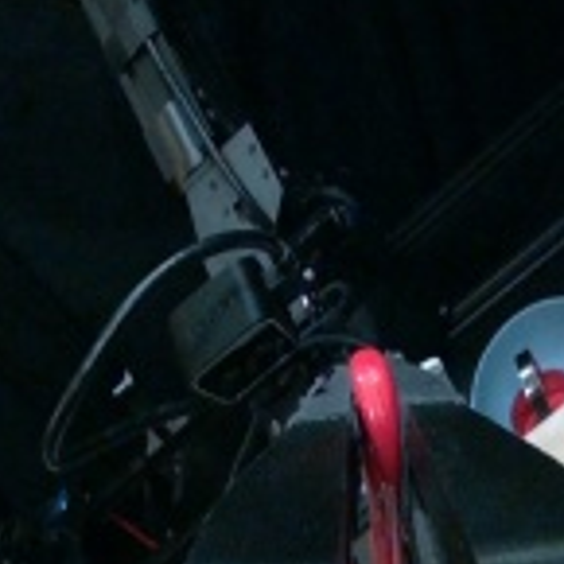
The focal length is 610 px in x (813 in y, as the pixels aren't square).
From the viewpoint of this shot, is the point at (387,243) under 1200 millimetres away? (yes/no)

yes

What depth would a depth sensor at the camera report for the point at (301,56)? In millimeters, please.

713 millimetres

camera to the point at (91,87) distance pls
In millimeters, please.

699 millimetres

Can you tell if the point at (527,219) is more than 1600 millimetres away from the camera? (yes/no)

no

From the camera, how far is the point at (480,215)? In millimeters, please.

712 millimetres

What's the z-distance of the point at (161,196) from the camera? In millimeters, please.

750 millimetres

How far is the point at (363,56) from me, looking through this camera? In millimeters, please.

710 millimetres

